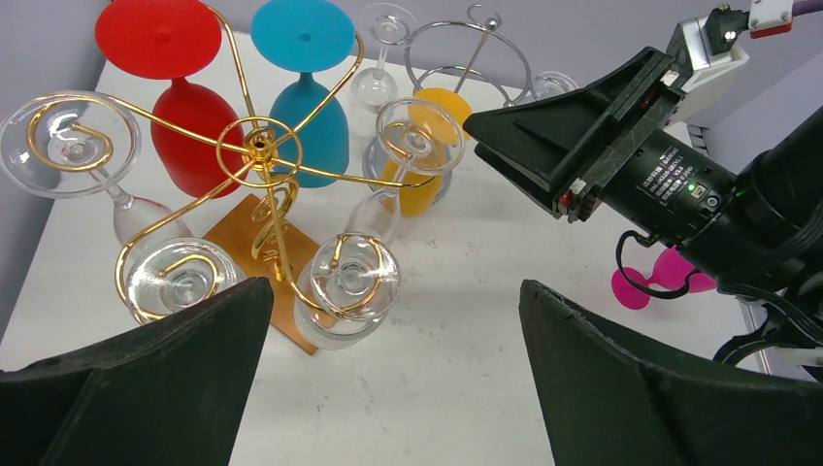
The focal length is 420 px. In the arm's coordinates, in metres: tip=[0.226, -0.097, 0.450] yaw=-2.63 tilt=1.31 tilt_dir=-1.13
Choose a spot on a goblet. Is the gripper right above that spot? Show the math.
Goblet: pixel (349, 276)
Where the gripper would land: (318, 385)
Offset right in the image ≈ -0.005 m, after correcting for the viewing angle (in raw pixels, the point is right of the landing spot)
Offset up in the image ≈ 0.038 m
Image right, in the arm's axes = (cos(yaw), sin(yaw)) = (cos(-2.63), sin(-2.63)) = (-0.872, -0.490)
Image up, in the arm's axes = (-sin(yaw), cos(yaw)) = (0.490, -0.872)
Move = offset right · image right + offset up · image up = -0.005 · (-0.872, -0.490) + 0.038 · (0.490, -0.872) = (0.023, -0.031) m
Target = tip + move = (0.226, -0.097) + (0.023, -0.031) = (0.249, -0.128) m
Distance to move = √(0.023² + (-0.031)²) = 0.039 m
Lined up (within 0.02 m)? 0.039 ≥ 0.02, so no
